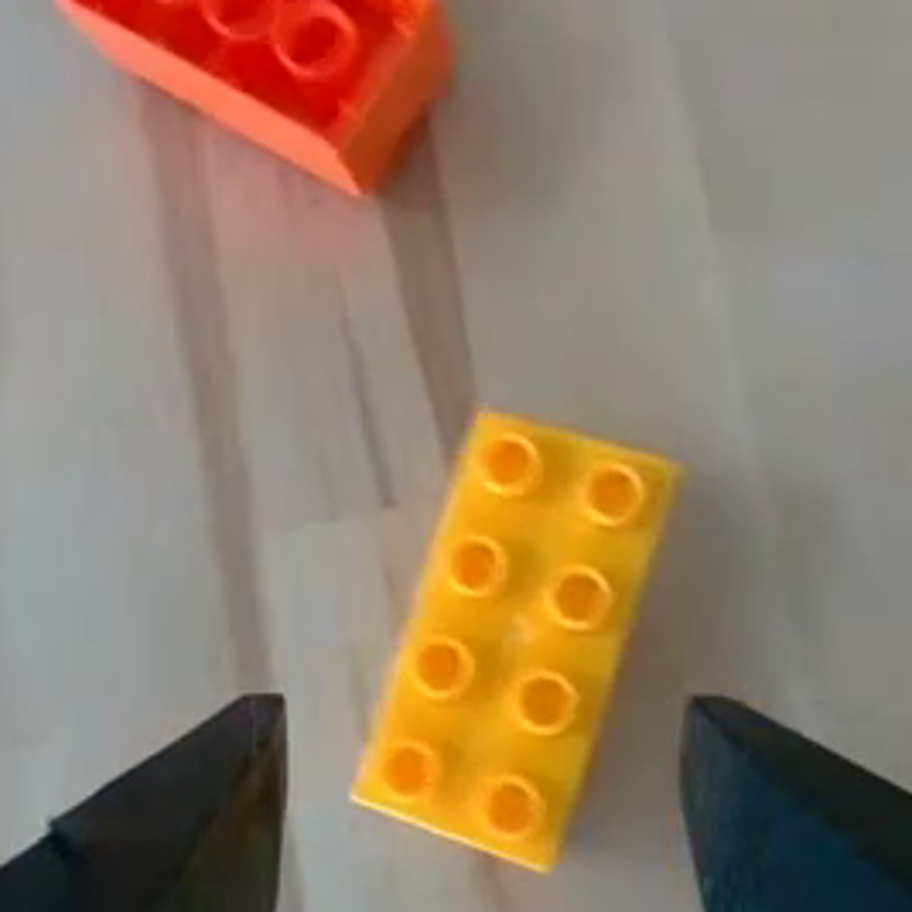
Determine the distance from the orange-red block seen at [261, 42] to the yellow block seen at [514, 633]. Measure in inches. Round it. Leave out the unit.
4
How far off is the orange-red block seen at [261, 42] from whoever took this picture? Measure in inches. Round it. Leave out the unit.
8
Determine whether the yellow block seen at [514, 633] is narrower than 2 inches. (yes/no)
yes
